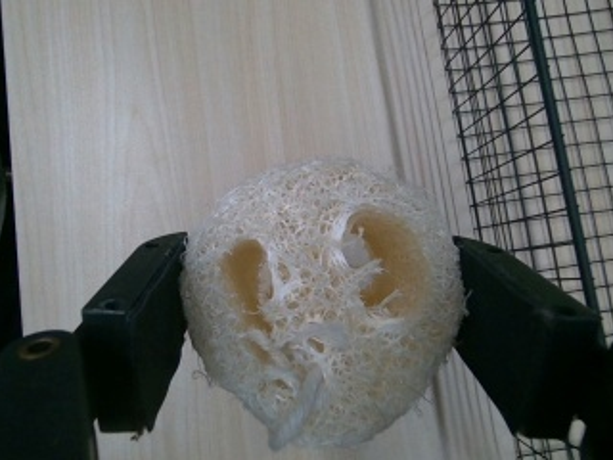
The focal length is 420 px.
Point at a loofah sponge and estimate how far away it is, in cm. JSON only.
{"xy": [322, 282], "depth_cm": 7.9}
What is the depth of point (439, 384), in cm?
21.7
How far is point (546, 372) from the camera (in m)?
0.066
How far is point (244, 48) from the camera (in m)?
0.236
